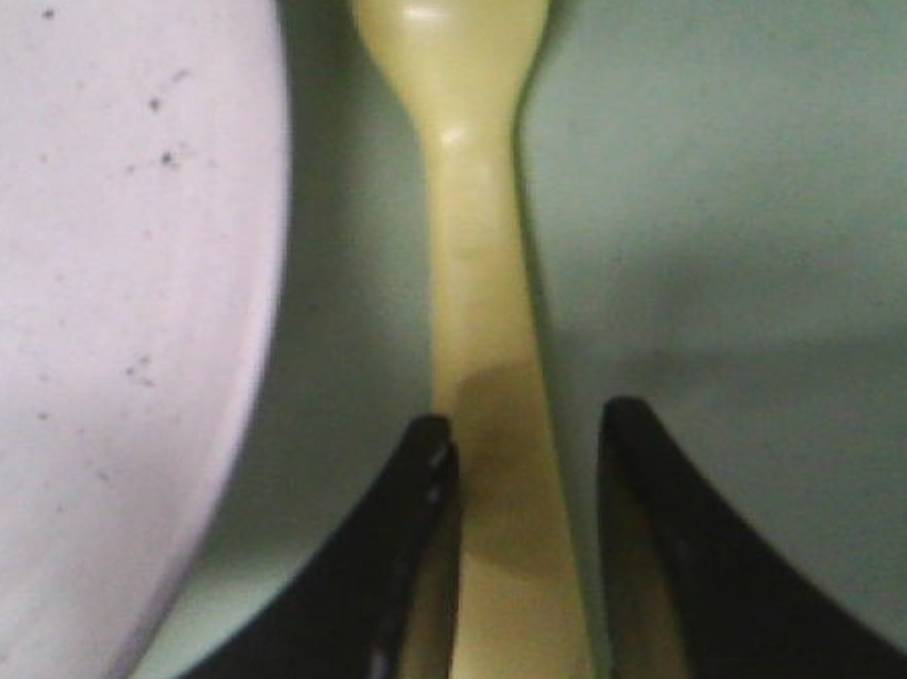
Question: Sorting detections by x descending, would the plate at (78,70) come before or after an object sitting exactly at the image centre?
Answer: after

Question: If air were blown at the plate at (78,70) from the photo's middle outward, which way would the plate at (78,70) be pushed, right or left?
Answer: left

